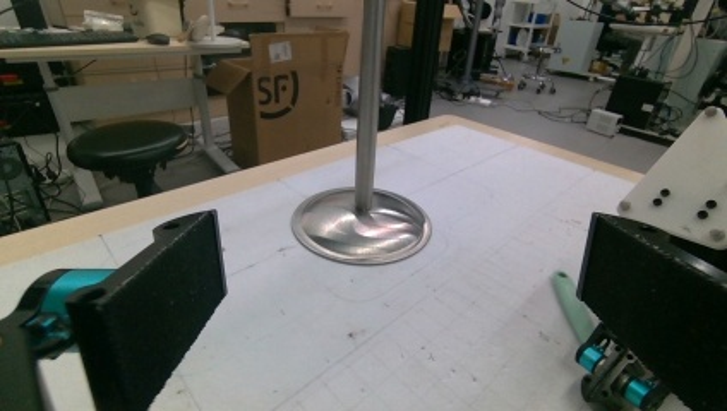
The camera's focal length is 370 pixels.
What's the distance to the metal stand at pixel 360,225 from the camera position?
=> 1.3 ft, roughly.
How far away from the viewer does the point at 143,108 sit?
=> That's 6.0 ft.
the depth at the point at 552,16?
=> Its depth is about 13.5 ft.
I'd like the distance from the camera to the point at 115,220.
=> Its depth is about 1.3 ft.
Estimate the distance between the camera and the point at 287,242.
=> Estimated at 1.2 ft.
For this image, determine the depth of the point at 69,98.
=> 5.2 ft, roughly.
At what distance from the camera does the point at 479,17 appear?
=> Close to 10.8 ft.
